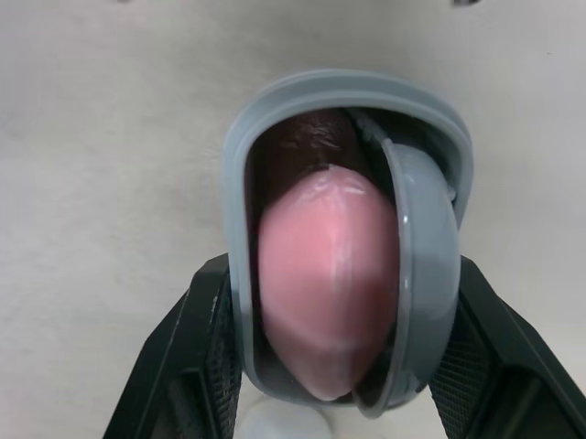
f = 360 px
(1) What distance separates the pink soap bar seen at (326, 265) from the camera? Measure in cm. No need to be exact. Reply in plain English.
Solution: The pink soap bar seen at (326, 265) appears at a camera distance of 6 centimetres.
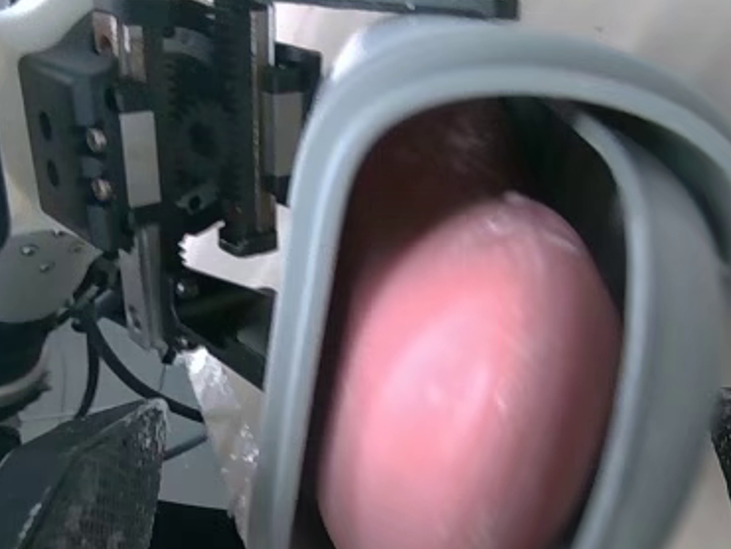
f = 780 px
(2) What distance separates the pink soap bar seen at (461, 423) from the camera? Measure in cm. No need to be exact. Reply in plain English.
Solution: The pink soap bar seen at (461, 423) appears at a camera distance of 6 centimetres.
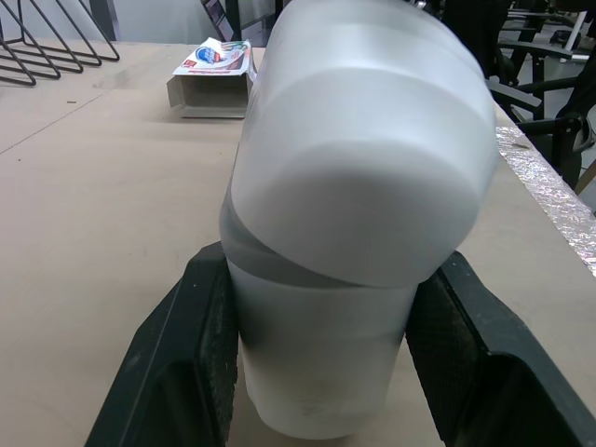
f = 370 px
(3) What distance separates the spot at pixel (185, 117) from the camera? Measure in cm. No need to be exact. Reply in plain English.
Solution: The spot at pixel (185, 117) appears at a camera distance of 33 centimetres.
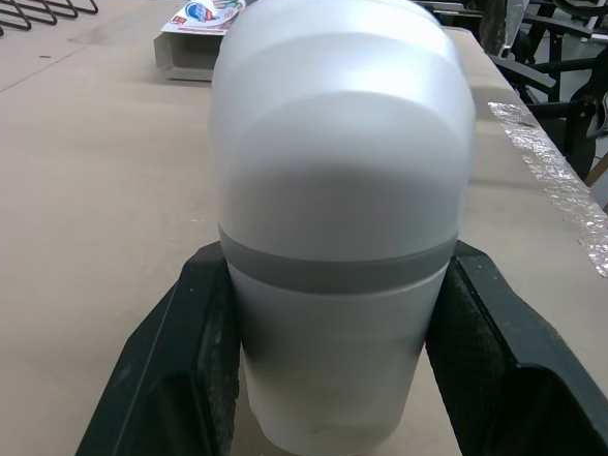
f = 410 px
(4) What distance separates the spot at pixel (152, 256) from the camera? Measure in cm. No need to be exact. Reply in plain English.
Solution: The spot at pixel (152, 256) appears at a camera distance of 17 centimetres.
